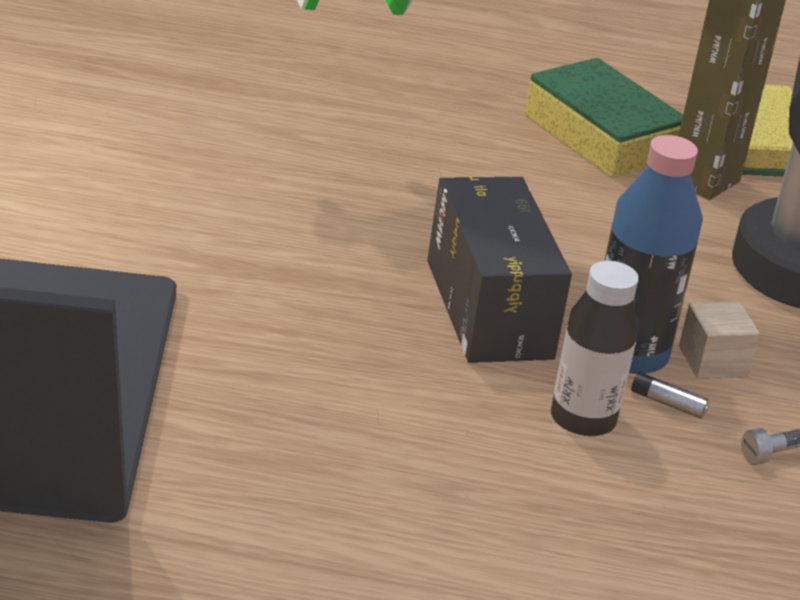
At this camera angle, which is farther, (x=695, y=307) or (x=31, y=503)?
(x=695, y=307)

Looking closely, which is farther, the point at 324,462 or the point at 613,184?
the point at 613,184

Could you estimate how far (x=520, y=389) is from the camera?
1241 millimetres

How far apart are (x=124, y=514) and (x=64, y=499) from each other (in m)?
0.035

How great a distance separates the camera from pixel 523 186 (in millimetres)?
1317

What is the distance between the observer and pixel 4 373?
3.127ft

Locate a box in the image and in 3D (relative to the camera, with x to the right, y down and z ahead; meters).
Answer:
[498,269], at (0.064, -0.020, 1.226)

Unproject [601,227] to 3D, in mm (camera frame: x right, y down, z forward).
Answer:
(152, -55, 1421)

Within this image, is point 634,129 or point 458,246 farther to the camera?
point 634,129

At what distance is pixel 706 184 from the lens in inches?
57.80

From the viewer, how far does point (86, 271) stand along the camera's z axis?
50.18 inches

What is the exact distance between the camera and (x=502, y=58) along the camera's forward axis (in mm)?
1635

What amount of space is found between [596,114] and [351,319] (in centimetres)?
31.9

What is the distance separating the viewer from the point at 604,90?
4.996ft

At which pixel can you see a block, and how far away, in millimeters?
(719,340), 1256 millimeters

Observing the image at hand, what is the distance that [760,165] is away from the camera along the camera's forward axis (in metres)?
1.509

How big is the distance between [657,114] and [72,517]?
0.632m

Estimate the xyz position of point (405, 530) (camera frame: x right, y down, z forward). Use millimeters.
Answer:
(3, 136, 1113)

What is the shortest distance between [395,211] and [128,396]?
0.316 meters
